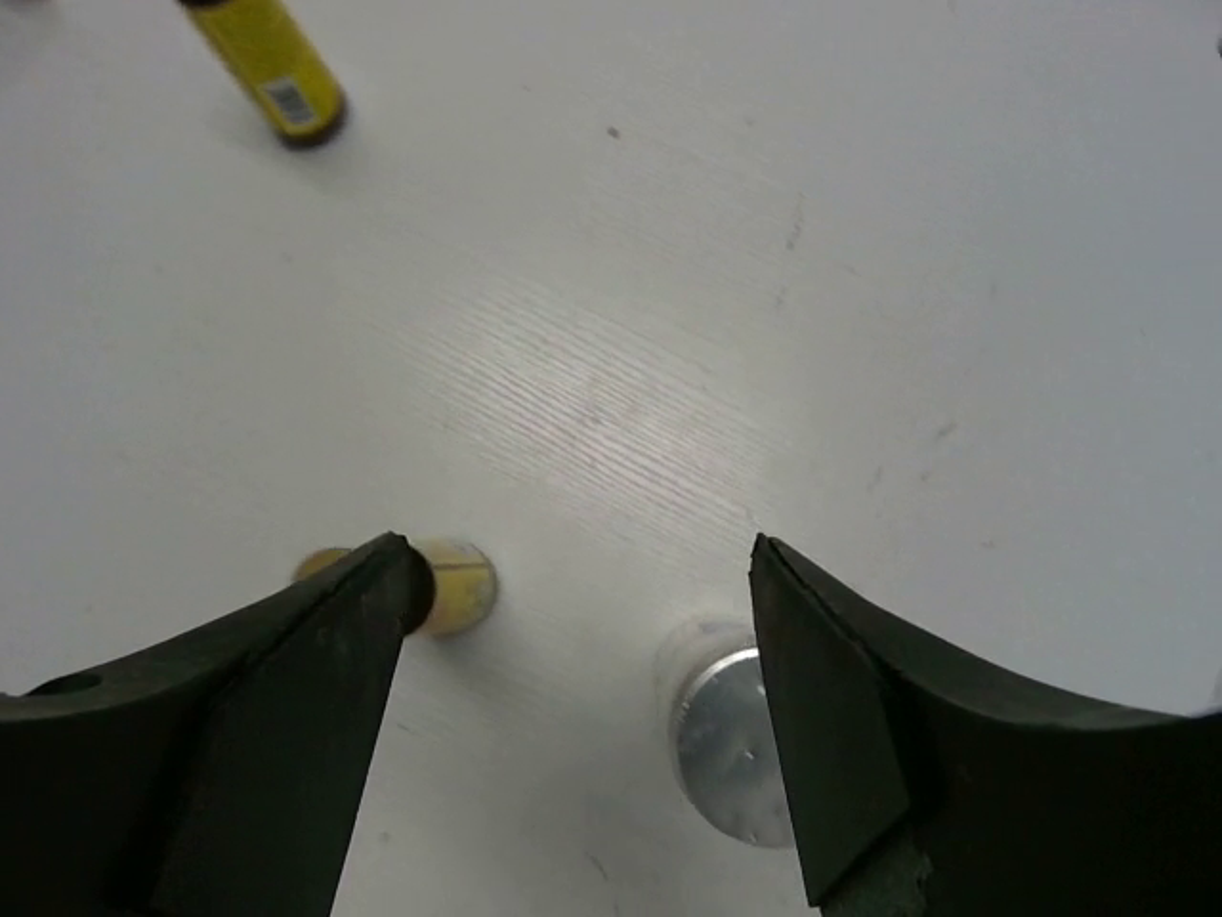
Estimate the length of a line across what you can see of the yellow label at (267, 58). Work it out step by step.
Actual size ≈ 3.7 cm
Opposite edges: (238, 80), (302, 34)
Size in the image = √((302 − 238)² + (80 − 34)²) = 79 px
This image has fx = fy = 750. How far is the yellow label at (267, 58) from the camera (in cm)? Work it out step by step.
Depth = focal length × actual size / size in the image = 750 × 3.7 / 79 = 35.1 cm
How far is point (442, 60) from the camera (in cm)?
41.2
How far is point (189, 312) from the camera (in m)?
0.398
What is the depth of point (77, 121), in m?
0.414
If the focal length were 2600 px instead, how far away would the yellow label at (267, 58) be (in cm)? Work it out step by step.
Depth = focal length × actual size / size in the image = 2600 × 3.7 / 79 = 121.8 cm
